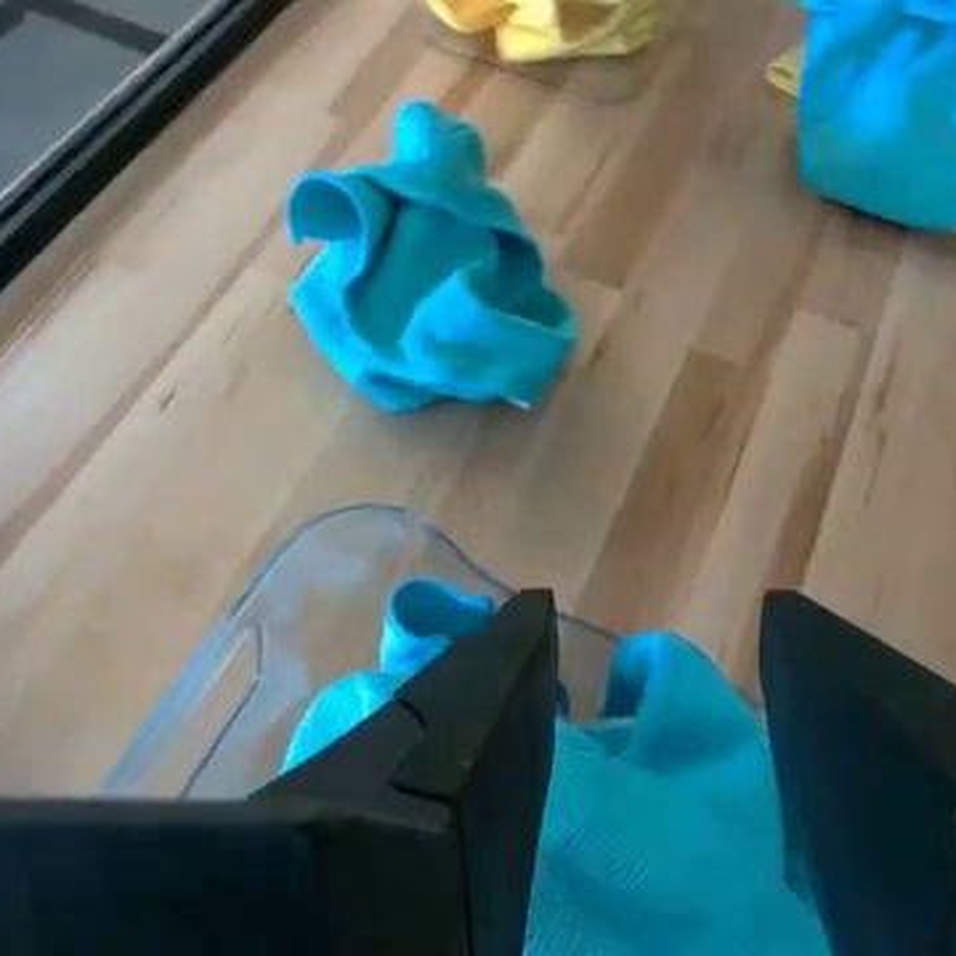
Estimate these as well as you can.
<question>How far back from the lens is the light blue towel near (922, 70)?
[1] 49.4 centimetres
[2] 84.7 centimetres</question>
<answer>1</answer>
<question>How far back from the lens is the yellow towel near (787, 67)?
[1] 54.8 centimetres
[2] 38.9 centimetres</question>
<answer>1</answer>
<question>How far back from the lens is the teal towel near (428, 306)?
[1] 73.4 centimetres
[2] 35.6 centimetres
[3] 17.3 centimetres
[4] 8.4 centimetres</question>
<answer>2</answer>
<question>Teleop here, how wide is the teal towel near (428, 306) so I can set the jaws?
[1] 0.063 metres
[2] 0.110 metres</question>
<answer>2</answer>
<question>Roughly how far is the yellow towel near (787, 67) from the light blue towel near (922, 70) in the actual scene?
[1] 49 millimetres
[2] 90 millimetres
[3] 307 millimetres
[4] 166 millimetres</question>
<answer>2</answer>
